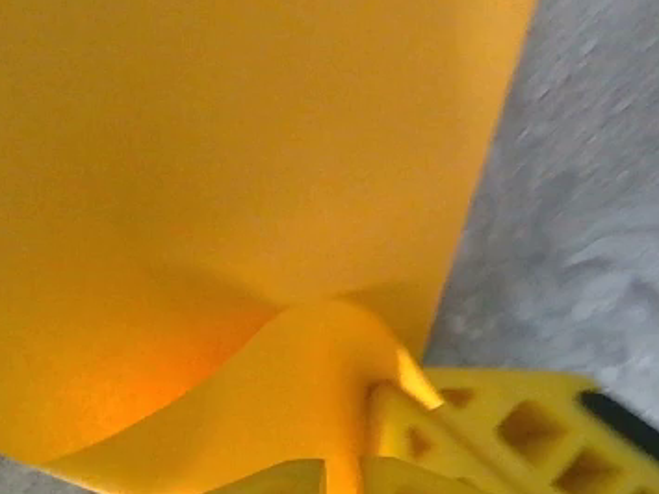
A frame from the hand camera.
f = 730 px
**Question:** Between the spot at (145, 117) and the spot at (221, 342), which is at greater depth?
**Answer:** spot at (221, 342)

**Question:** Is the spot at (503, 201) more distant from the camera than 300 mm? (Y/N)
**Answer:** N.

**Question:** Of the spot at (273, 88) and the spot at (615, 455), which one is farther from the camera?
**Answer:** spot at (615, 455)

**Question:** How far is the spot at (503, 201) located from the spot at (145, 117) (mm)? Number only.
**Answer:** 80

